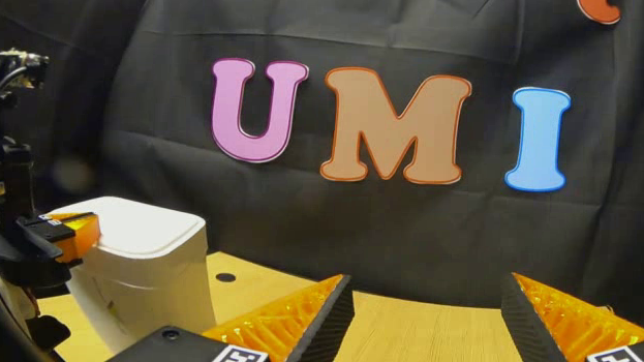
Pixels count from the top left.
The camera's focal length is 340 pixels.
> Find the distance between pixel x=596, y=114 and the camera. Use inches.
25.5 in
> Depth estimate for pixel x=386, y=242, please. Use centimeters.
81.0 cm
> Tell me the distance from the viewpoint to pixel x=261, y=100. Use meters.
0.859 m
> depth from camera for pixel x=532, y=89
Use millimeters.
695 mm
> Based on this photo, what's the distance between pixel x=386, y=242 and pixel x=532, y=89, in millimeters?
576 mm
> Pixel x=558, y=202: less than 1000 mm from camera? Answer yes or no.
yes
